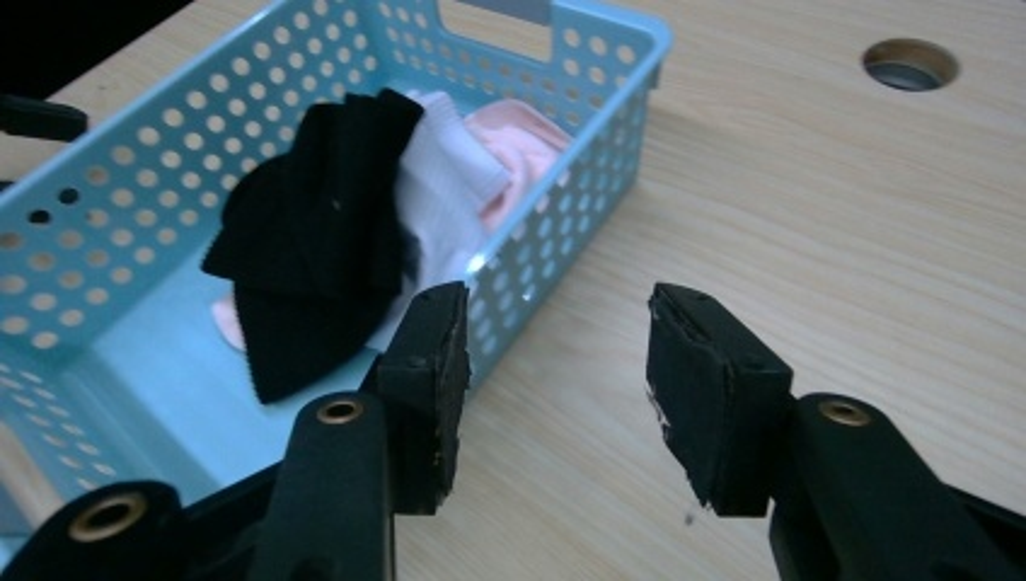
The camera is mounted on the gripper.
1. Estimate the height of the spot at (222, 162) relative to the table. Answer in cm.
approx. 3.5 cm
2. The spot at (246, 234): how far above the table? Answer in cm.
approx. 3.0 cm
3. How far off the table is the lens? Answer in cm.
approx. 22.2 cm
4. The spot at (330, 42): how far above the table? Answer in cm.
approx. 5.0 cm
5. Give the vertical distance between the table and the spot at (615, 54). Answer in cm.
approx. 6.9 cm
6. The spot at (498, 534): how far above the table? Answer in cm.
approx. 0.0 cm
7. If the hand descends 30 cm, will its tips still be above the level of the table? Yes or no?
no
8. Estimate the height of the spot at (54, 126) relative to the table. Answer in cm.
approx. 3.5 cm
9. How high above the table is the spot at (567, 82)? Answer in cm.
approx. 4.5 cm
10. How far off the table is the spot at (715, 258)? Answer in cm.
approx. 0.0 cm
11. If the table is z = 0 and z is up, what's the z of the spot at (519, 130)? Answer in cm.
approx. 2.1 cm
